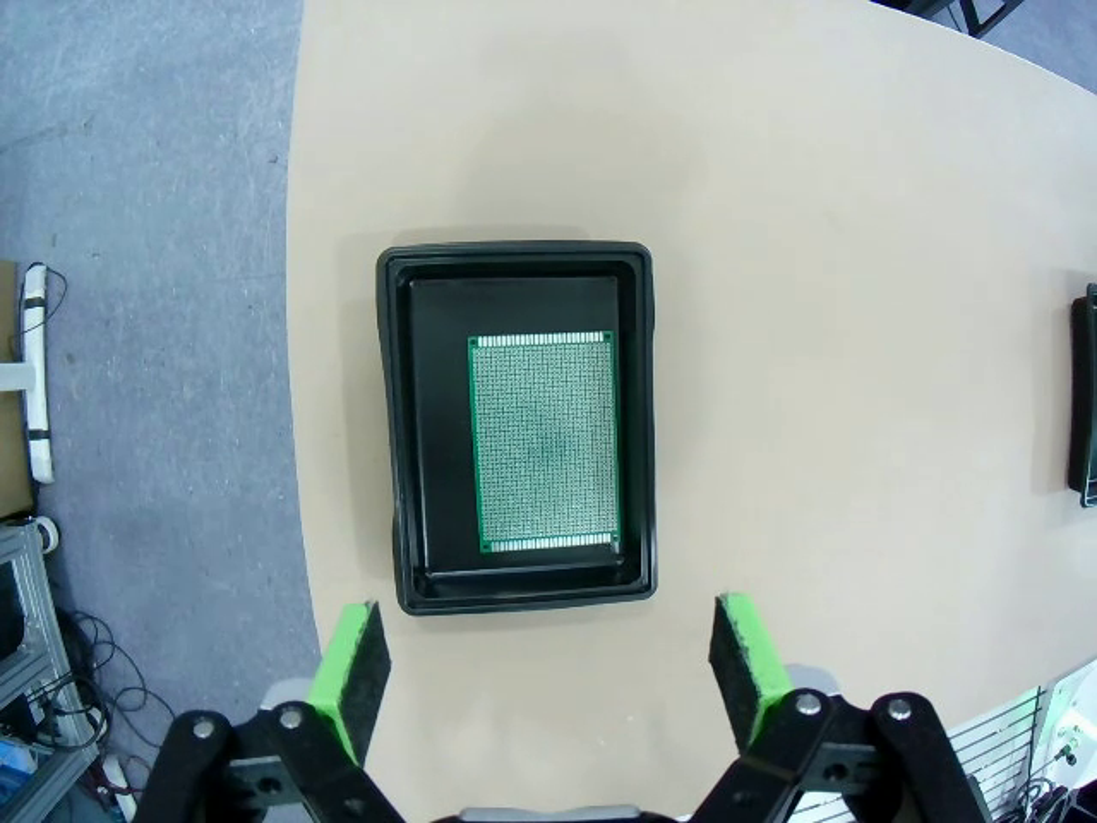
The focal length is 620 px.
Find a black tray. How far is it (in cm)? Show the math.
Position in the image: (443, 295)
Edges: (512, 242), (526, 606)
Size in the image = √((526 - 512)² + (606 - 242)²) = 364 px
True size ≈ 19.0 cm
Depth = focal length · true size / size in the image = 620 · 19.0 / 364 = 32.4 cm
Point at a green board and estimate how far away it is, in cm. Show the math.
Position in the image: (542, 390)
Edges: (541, 335), (551, 547)
Size in the image = √((551 - 541)² + (547 - 335)²) = 212 px
True size ≈ 11.8 cm
Depth = focal length · true size / size in the image = 620 · 11.8 / 212 = 34.5 cm
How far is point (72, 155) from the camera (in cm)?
101.7
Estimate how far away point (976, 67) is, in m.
0.361
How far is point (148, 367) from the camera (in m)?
1.098
